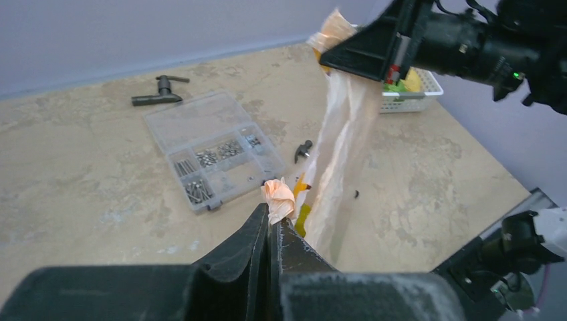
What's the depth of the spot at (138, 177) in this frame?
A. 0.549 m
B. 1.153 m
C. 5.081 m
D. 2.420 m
A
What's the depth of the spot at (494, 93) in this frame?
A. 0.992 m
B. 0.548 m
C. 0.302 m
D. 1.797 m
C
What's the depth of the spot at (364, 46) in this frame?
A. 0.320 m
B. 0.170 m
A
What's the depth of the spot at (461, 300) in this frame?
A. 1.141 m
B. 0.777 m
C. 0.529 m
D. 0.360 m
C
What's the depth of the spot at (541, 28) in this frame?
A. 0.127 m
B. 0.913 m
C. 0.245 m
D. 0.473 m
C
